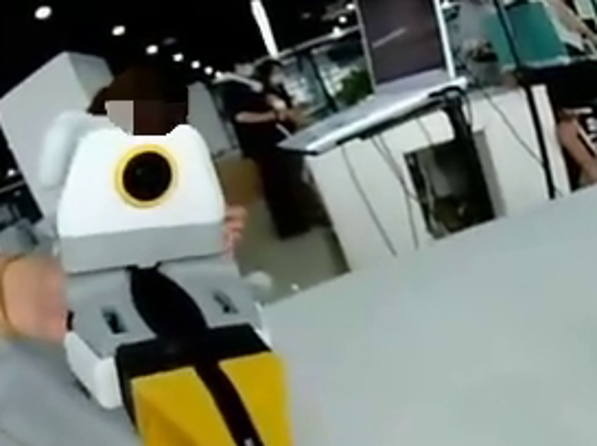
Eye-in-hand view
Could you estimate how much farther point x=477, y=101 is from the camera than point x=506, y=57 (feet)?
approx. 0.9 feet
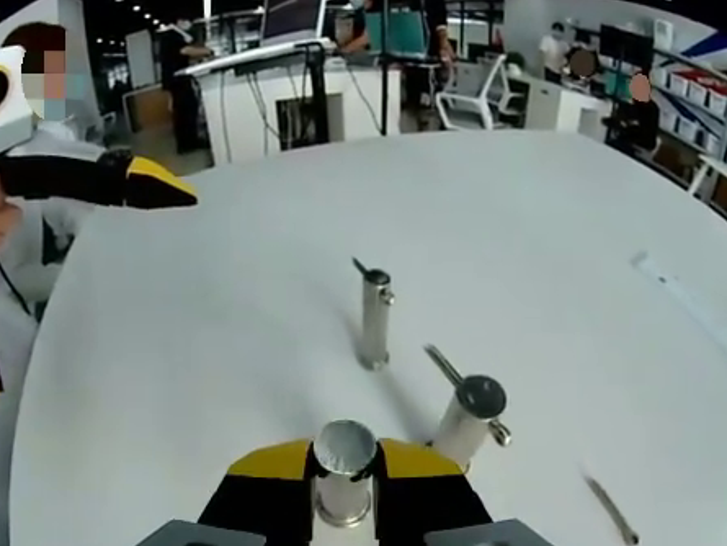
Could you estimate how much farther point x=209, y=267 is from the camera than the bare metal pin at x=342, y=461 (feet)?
approx. 0.6 feet
